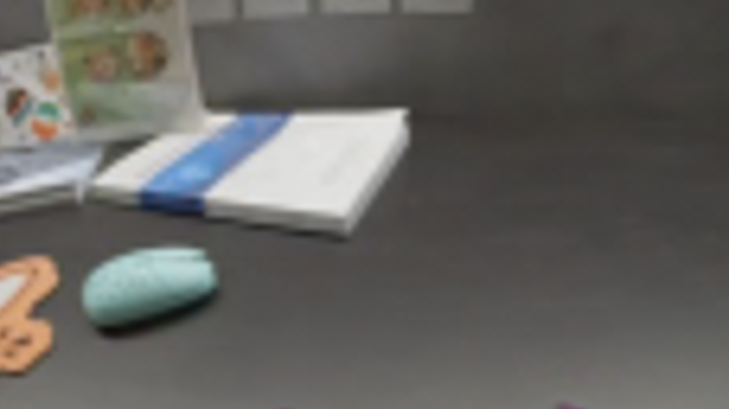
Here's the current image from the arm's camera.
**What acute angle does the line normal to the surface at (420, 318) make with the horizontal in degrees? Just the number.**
90

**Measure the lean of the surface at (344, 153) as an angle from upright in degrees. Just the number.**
85

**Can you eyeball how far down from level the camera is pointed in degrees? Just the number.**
27

